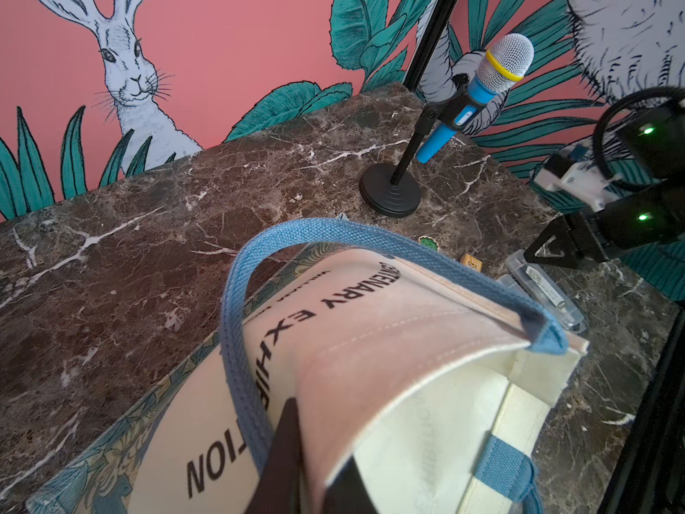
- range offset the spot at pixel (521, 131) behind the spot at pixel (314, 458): 0.622 meters.
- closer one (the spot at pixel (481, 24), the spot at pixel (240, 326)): The spot at pixel (240, 326).
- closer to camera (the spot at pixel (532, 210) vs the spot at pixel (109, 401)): The spot at pixel (109, 401).
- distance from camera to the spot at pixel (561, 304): 0.510 meters.
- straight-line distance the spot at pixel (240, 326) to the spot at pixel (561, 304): 0.556 meters.
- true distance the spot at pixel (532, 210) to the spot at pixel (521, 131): 0.186 meters.
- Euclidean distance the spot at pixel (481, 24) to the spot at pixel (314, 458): 0.825 meters.
